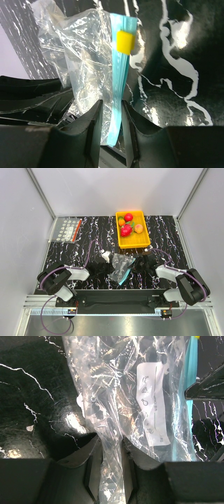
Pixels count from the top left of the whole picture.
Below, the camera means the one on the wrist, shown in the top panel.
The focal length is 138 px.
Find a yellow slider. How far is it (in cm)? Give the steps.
Pixel: (125, 42)
Opposite edges: (125, 32), (125, 54)
Apparent size = 54 - 32 = 22 px
Actual size ≈ 1.8 cm
Depth = focal length × actual size / apparent size = 138 × 1.8 / 22 = 11.3 cm
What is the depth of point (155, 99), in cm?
14.0
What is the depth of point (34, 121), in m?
0.210
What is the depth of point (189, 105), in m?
0.115
